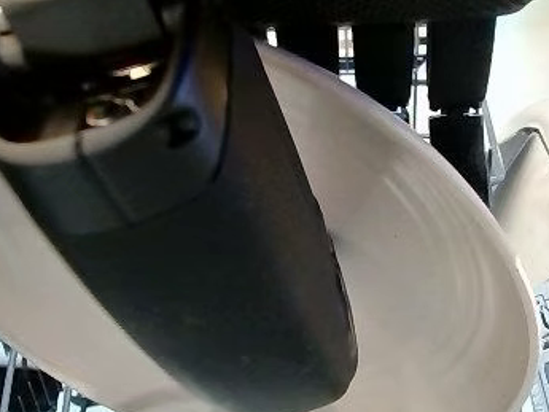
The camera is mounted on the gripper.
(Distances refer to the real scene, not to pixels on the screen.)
Question: Judging from the image, how far is the spot at pixel column 436, row 347 from the spot at pixel column 416, row 361? Use a full sentence.
Answer: From the spot at pixel column 436, row 347 to the spot at pixel column 416, row 361 it is 0.4 in.

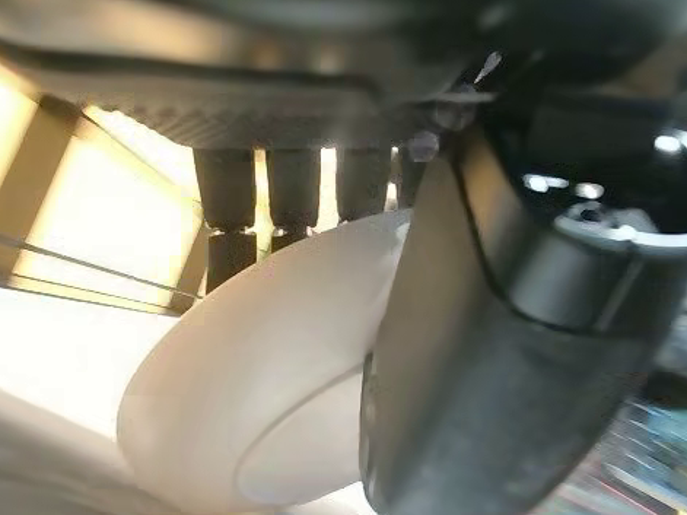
Question: Judging from the image, how far is the spot at pixel column 9, row 57 from the spot at pixel column 187, row 35? Use a full sentence.
Answer: From the spot at pixel column 9, row 57 to the spot at pixel column 187, row 35 it is 1.0 in.

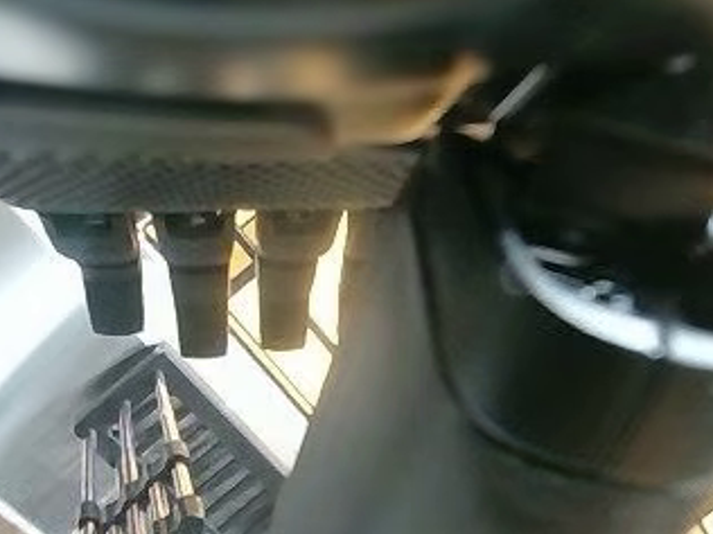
Question: Judging from the image, how far is the spot at pixel column 502, row 246 from the spot at pixel column 303, row 55? Use a full sentence.
Answer: From the spot at pixel column 502, row 246 to the spot at pixel column 303, row 55 it is 0.8 in.

